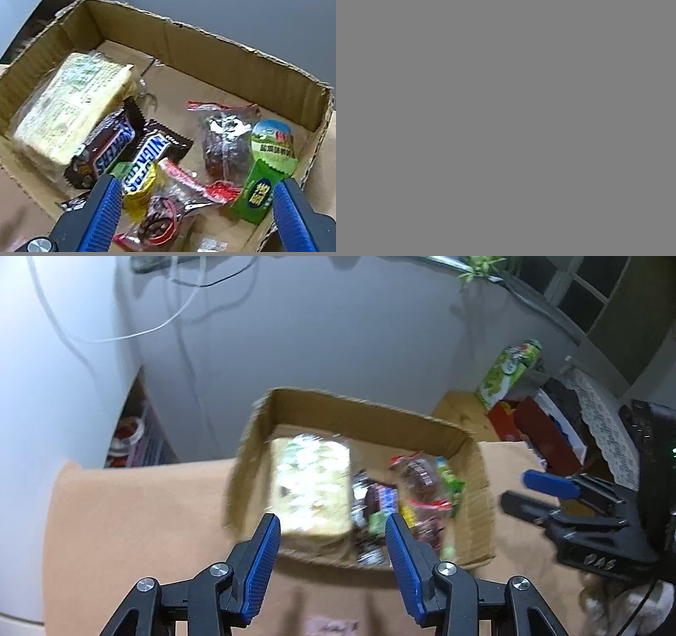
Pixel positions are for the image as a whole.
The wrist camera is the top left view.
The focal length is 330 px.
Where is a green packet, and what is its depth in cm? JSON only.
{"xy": [267, 171], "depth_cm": 21.4}
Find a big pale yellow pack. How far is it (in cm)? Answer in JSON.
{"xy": [74, 104], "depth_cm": 26.4}
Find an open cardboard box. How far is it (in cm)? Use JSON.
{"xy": [223, 53], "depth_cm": 25.3}
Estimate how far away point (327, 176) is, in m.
0.24
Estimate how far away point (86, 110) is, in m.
0.26
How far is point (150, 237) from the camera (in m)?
0.20
